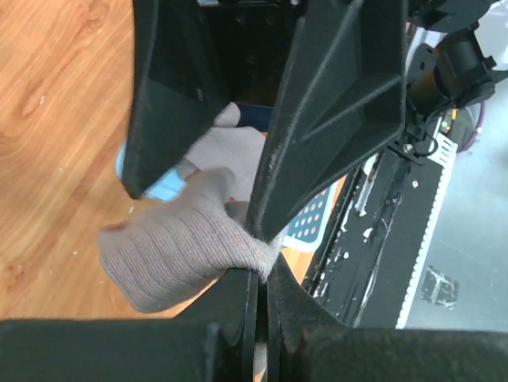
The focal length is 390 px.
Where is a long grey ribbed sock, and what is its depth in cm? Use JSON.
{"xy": [183, 241], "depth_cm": 11.8}
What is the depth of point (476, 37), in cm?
43.8
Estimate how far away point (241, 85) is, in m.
0.194
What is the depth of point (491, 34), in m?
0.421
